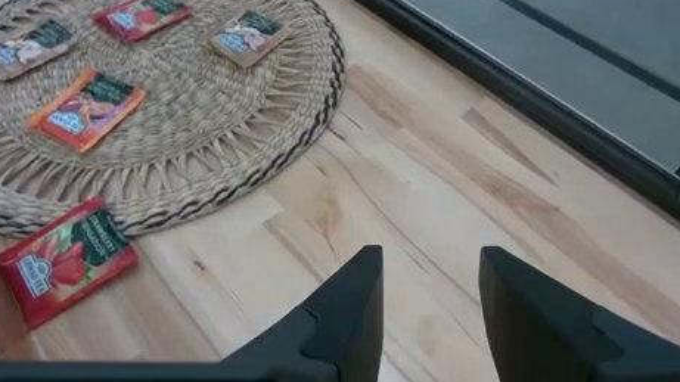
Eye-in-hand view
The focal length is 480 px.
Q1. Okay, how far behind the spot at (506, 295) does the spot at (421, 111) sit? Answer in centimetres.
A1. 34.8

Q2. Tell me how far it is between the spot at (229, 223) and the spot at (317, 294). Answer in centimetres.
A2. 29.7

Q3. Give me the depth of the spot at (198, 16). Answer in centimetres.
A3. 50.6

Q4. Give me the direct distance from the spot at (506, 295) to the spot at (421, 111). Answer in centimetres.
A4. 36.3

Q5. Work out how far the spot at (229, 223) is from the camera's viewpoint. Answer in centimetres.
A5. 36.8

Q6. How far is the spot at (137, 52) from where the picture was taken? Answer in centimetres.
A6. 47.5

